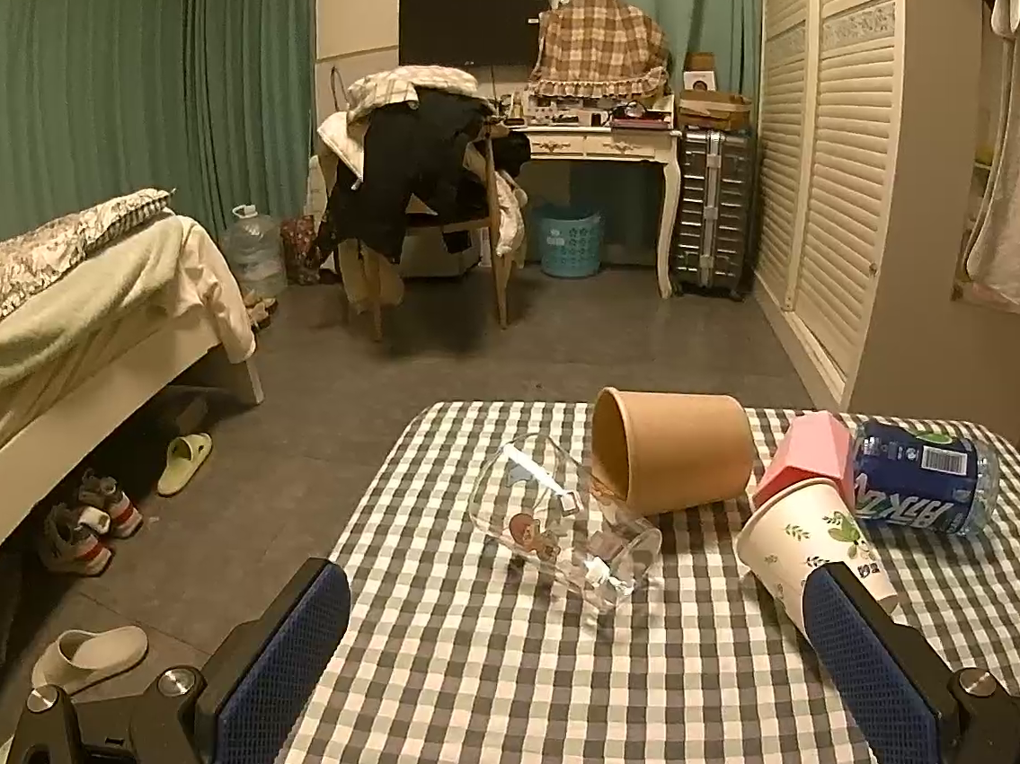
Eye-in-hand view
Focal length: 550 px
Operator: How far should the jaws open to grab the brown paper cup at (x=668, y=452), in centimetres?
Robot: I'd say 7.2 centimetres.
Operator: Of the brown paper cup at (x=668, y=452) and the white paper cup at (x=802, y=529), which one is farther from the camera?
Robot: I'd go with the brown paper cup.
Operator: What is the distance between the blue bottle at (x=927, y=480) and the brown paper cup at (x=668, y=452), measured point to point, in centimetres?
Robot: It's about 18.0 centimetres.
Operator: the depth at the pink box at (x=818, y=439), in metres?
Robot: Looks like 0.343 metres.
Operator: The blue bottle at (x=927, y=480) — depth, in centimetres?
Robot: 30.9 centimetres.
